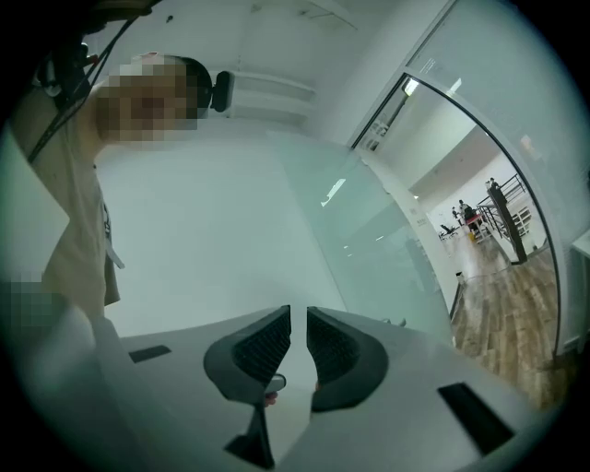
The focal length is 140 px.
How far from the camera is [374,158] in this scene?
2263mm

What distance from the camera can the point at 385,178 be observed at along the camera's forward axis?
1.940 meters

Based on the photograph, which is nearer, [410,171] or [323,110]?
[323,110]

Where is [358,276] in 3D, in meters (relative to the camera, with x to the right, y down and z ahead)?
(0.262, 0.172, 0.564)

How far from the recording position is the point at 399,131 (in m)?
1.919

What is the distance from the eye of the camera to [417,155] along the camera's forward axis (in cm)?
183.0

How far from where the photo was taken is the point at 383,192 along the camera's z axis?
102.1 cm

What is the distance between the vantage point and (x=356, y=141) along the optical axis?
3.672ft

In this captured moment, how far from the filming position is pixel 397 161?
2.191 m

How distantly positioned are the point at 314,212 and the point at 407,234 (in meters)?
0.823

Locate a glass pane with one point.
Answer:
(370,230)

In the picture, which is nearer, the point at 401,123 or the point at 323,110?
the point at 323,110

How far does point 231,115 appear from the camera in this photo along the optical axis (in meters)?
1.314

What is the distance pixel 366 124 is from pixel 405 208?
4.402ft

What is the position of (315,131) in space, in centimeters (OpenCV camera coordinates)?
(23.0, -134.8, 153.0)

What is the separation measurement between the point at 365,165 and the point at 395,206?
458 millimetres

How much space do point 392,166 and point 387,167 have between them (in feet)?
0.401
